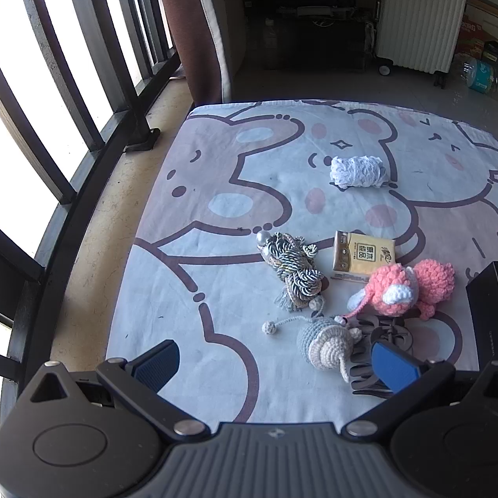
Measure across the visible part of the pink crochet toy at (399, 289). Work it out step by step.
Physical span ≈ 5.1 cm
Endpoints: (399, 316), (400, 264)
Apparent span = √((400 − 399)² + (316 − 264)²) = 52 px
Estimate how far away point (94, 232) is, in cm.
47.2
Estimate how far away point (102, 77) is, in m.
0.411
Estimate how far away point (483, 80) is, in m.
0.891
